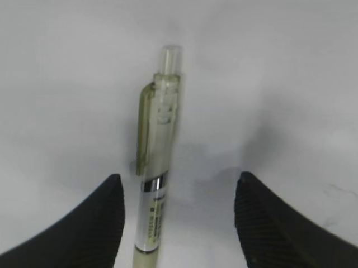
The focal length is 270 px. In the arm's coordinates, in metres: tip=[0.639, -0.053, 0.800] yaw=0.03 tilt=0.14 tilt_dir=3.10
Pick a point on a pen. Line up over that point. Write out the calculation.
Pen: pixel (157, 168)
Going straight down, the gripper lands at: (179, 171)
Offset right in the picture ≈ -0.009 m
Offset up in the picture ≈ 0.005 m
Picture right, in the arm's axes = (cos(yaw), sin(yaw)) = (cos(0.03), sin(0.03)) = (1.000, 0.030)
Picture up, in the arm's axes = (-sin(yaw), cos(yaw)) = (-0.030, 1.000)
Move = offset right × picture right + offset up × picture up = -0.009 × (1.000, 0.030) + 0.005 × (-0.030, 1.000) = (-0.009, 0.005) m
Goal = tip + move = (0.639, -0.053) + (-0.009, 0.005) = (0.630, -0.048) m
Distance to move = √((-0.009)² + 0.005²) = 0.010 m
Lined up before moving (within 0.02 m)? 0.010 < 0.02, so yes
